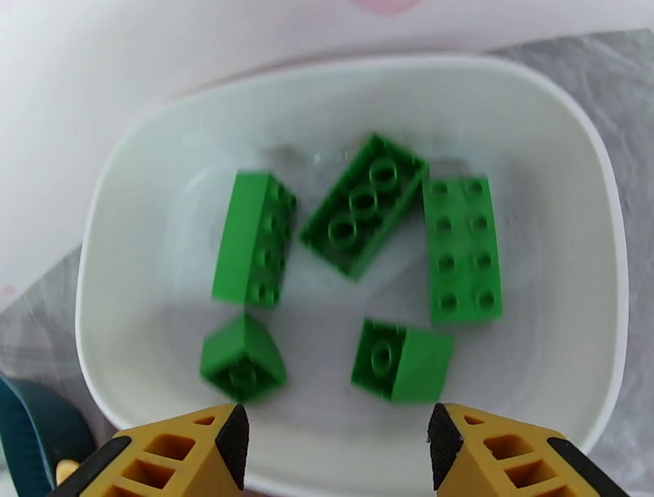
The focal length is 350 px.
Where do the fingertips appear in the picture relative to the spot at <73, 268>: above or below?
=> below
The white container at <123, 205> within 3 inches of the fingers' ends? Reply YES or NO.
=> NO
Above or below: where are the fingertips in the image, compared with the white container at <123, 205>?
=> below
